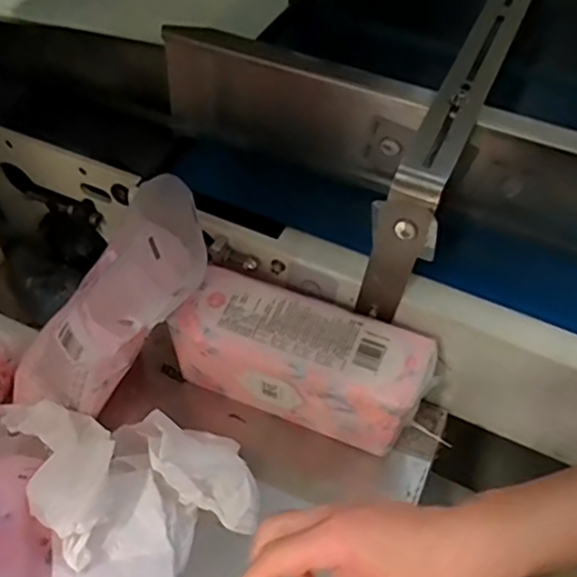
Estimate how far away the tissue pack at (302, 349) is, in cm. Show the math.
Edge pixels: (175, 311), (419, 406)
Real span ≈ 27.4 cm
Span in the image = √((419 - 175)² + (406 - 311)²) = 262 px
Focal length ≈ 610 px
Distance from the camera = focal length × real span / span in the image = 610 × 27.4 / 262 = 63.8 cm
